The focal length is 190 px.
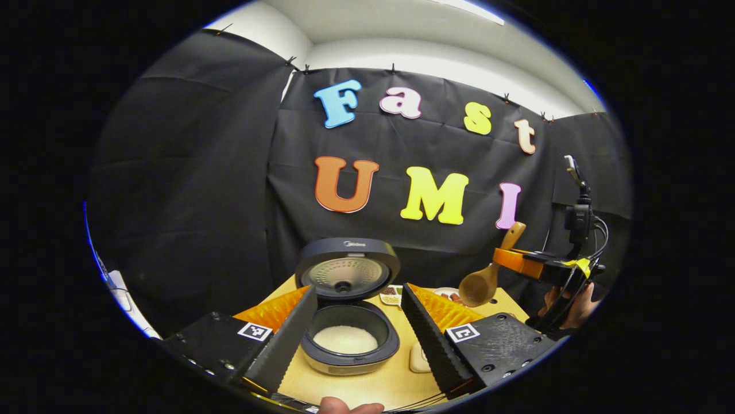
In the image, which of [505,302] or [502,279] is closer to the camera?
[505,302]

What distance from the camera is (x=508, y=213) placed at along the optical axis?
0.77 m

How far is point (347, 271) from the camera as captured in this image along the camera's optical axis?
0.38 m

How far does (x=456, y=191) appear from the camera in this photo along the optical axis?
843 millimetres

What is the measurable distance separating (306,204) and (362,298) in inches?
23.99

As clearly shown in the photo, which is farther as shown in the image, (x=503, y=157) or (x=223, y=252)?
(x=503, y=157)

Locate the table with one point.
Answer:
(395, 382)

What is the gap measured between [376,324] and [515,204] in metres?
0.95

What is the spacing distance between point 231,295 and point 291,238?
511mm

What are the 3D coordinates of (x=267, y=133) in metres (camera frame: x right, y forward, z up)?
(-0.506, 0.766, 0.444)

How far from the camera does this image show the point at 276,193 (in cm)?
86.6

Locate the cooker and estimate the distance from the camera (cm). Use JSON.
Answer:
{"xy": [350, 343], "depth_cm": 36.4}

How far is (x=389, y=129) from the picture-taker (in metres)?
0.84

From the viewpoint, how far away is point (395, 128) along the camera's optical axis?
2.748 ft

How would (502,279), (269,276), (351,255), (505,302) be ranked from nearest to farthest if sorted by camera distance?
(351,255) → (505,302) → (502,279) → (269,276)

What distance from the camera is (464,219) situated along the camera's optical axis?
0.84 metres

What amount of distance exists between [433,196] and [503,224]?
443 millimetres

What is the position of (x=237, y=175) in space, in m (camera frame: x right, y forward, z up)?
(-0.584, 0.671, 0.177)

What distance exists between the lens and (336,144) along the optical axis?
86.1 cm
